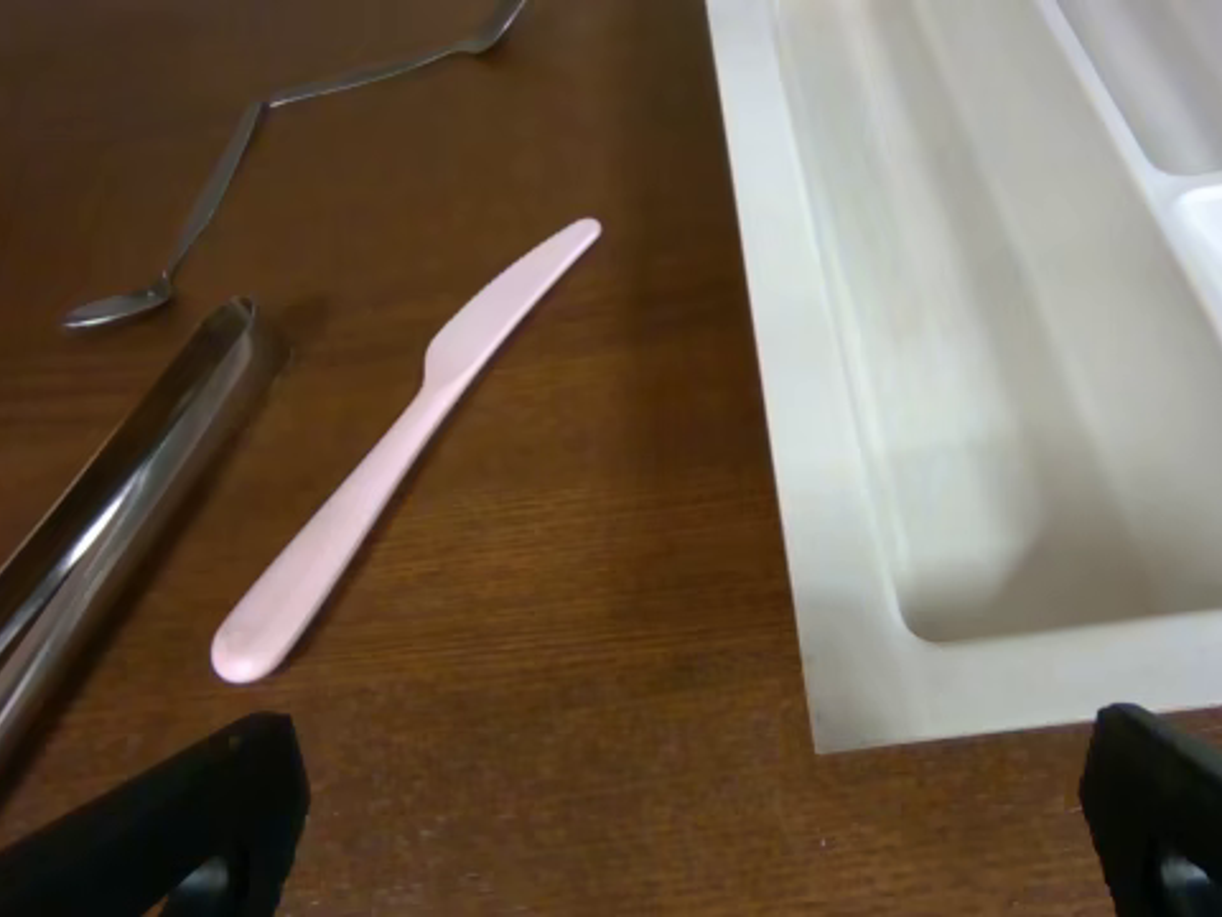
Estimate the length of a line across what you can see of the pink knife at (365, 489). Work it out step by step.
Real size ≈ 16.4 cm
Edge pixels: (225, 678), (553, 237)
Size in the image = √((553 - 225)² + (678 - 237)²) = 550 px
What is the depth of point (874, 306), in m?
0.243
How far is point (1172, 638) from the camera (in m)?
0.144
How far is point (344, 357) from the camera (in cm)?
26.9
